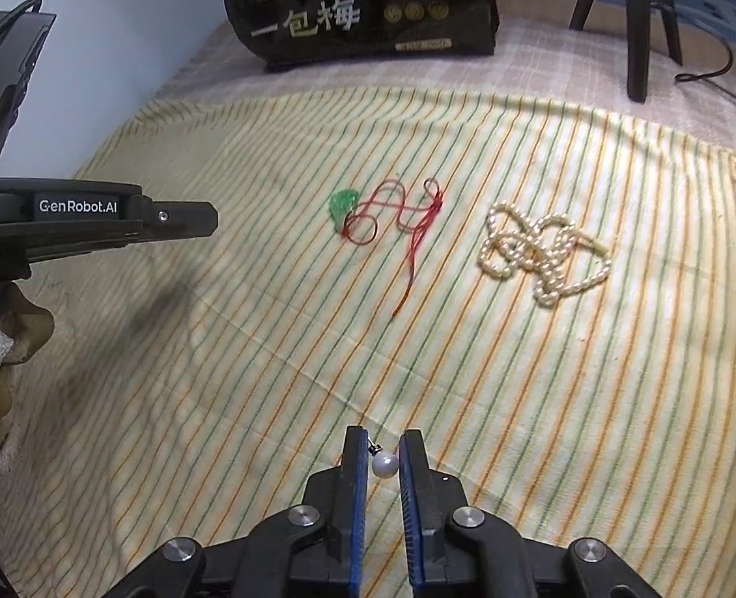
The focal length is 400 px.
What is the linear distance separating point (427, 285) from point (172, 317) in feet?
0.492

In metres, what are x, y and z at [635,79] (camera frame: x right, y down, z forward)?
(0.196, -0.170, 0.217)

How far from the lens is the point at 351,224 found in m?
0.215

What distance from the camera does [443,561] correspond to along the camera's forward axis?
0.061m

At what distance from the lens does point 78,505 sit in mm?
179

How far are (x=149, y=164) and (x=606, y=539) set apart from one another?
1.390 feet

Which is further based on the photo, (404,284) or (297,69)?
(297,69)

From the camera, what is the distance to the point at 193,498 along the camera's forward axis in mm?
164

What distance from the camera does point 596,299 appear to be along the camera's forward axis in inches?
6.17

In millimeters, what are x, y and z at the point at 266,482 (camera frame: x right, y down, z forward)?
(-45, 79, 158)

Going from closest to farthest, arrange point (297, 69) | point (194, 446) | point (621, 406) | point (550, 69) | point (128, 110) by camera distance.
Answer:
point (621, 406) → point (194, 446) → point (550, 69) → point (297, 69) → point (128, 110)

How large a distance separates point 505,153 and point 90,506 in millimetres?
325

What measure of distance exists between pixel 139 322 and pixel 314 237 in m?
0.127

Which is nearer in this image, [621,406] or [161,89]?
[621,406]

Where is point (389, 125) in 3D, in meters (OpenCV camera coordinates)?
(0.013, -0.115, 0.248)

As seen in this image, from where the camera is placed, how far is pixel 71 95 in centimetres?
34.2

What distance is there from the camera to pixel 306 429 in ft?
0.542

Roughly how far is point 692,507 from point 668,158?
0.191 metres

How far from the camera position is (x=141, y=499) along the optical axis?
6.71 inches

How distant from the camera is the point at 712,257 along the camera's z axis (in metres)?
0.146

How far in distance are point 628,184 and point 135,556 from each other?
13.19 inches

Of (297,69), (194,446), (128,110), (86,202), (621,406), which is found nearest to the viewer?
(86,202)

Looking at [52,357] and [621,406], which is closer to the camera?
[621,406]
